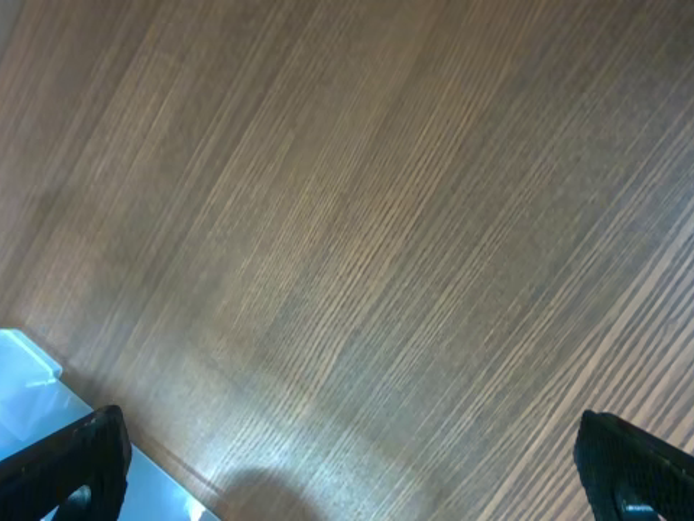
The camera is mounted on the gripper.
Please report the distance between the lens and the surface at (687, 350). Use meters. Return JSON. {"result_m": 0.230}
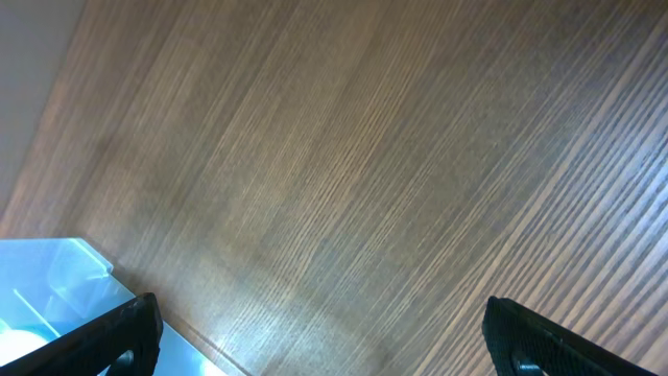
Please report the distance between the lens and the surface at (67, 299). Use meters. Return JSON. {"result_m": 0.327}
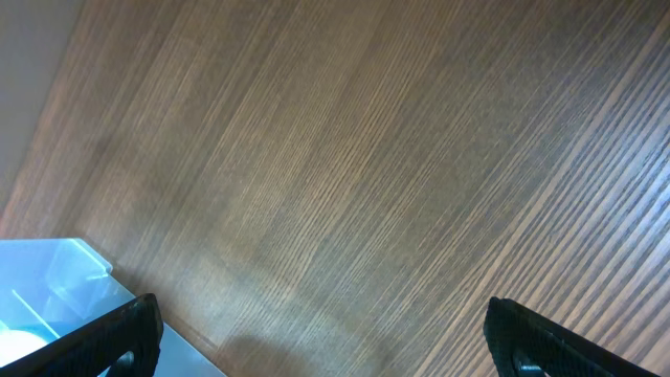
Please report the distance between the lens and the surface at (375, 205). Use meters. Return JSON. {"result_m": 0.278}
